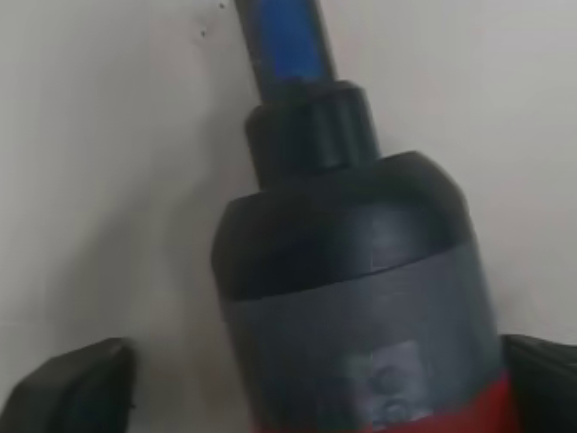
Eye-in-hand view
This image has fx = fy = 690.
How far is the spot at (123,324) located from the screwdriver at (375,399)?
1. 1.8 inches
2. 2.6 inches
1
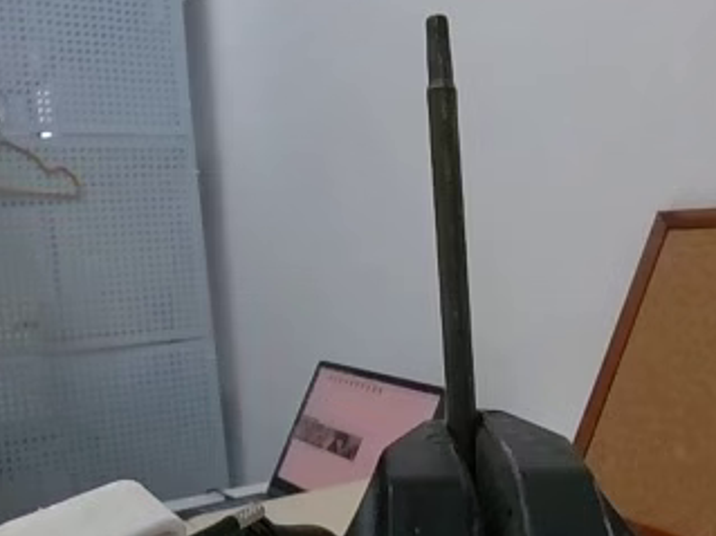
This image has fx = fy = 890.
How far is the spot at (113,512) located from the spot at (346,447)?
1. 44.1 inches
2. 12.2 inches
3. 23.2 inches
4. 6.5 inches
1
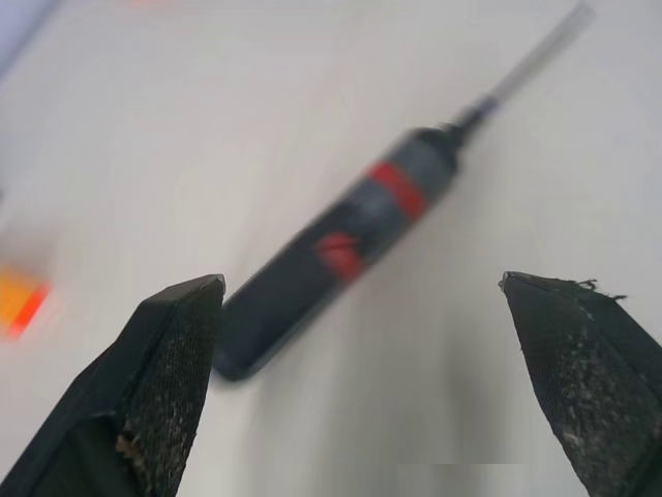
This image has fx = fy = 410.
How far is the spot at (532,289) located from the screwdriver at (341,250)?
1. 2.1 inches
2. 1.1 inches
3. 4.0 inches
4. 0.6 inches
3
